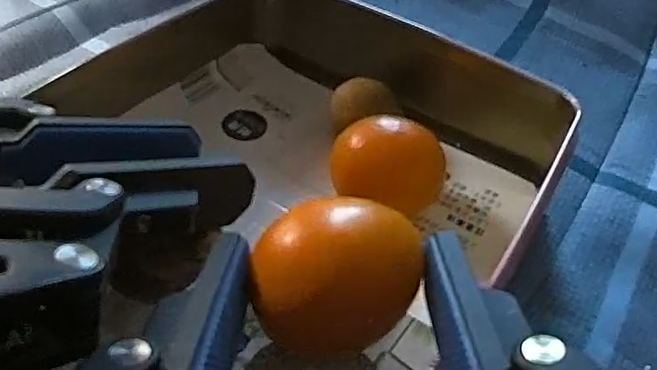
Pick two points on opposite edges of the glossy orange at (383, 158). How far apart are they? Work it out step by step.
Physical size ≈ 4.0 cm
Edge pixels: (333, 144), (445, 177)
Apparent size = √((445 − 333)² + (177 − 144)²) = 117 px
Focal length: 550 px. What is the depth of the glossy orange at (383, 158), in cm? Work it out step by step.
Depth = focal length × physical size / apparent size = 550 × 4.0 / 117 = 18.8 cm
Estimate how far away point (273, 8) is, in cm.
24.9
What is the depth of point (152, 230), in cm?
11.5
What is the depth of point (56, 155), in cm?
12.5
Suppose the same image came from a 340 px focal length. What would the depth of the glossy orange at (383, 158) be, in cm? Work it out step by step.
Depth = focal length × physical size / apparent size = 340 × 4.0 / 117 = 11.6 cm
